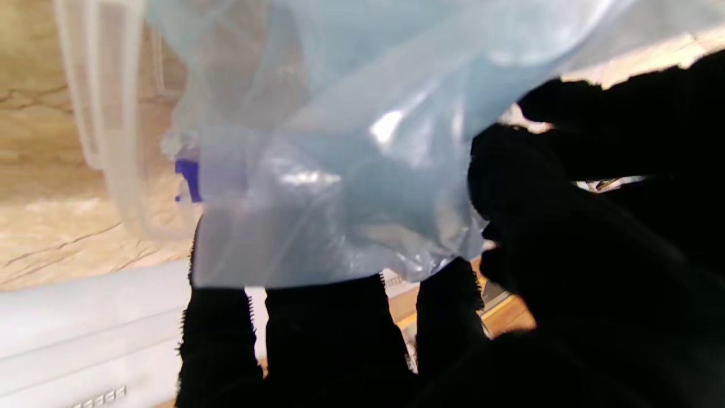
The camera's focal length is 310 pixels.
**Which is closer to the camera if you compare pixel x=30, y=374 and pixel x=168, y=271? Reply in plain English.**
From the camera's viewpoint, the closer of pixel x=30, y=374 and pixel x=168, y=271 is pixel x=30, y=374.

**For this image, determine the depth of pixel x=44, y=30. Reply in plain English.**
The distance from the camera to pixel x=44, y=30 is 105 millimetres.

**nearer the camera? pixel x=116, y=205 or pixel x=106, y=254
Reply in plain English.**
Of pixel x=106, y=254 and pixel x=116, y=205, the one nearer the lens is pixel x=116, y=205.

**Measure the straight-line distance from pixel x=44, y=30 to pixel x=106, y=254. Reply in plain English.**
As the crow flies, pixel x=44, y=30 to pixel x=106, y=254 is 201 millimetres.

**From the camera's point of view, which is nearer: pixel x=123, y=222 or pixel x=5, y=68? Reply in plain English.**
Between pixel x=123, y=222 and pixel x=5, y=68, the one closer to the camera is pixel x=5, y=68.

**Tell me how far it is between pixel x=5, y=68 and pixel x=30, y=374. Reply in plain English.**
Pixel x=5, y=68 and pixel x=30, y=374 sit about 254 millimetres from each other.

**Now find how far pixel x=168, y=271 is from pixel x=116, y=205. Reply in plain English.**
distance from pixel x=116, y=205 to pixel x=168, y=271 is roughly 137 millimetres

